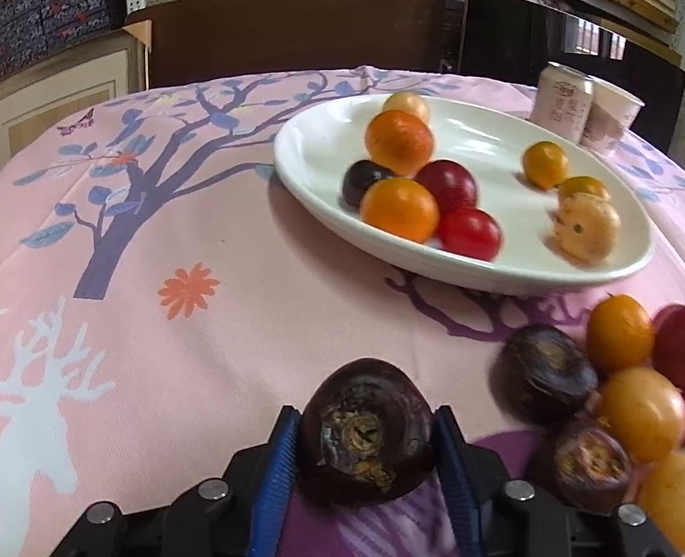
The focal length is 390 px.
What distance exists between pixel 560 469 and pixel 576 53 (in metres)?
2.806

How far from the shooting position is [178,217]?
226mm

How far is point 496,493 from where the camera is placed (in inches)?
2.83

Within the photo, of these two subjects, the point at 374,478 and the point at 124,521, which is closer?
the point at 124,521

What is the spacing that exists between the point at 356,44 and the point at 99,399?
1091 mm

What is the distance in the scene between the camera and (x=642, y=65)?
955 millimetres

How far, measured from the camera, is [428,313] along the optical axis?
0.174m

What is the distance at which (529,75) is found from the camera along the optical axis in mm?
2134

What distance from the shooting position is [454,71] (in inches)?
39.60

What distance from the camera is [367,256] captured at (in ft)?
0.660

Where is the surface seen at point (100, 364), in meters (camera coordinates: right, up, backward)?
(-0.110, -0.035, -0.147)

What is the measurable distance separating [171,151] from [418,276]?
0.238m

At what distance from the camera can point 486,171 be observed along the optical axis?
0.277m

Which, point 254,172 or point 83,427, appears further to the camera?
point 254,172

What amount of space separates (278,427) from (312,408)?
12mm

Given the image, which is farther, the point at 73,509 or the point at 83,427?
the point at 83,427

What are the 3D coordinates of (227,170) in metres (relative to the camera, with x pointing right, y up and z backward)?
(-0.082, 0.079, -0.264)

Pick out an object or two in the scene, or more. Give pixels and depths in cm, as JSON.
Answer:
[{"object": "dark purple fruit", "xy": [365, 439], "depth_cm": 10.2}, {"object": "pink tabletop", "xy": [151, 386], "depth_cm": 14.1}]
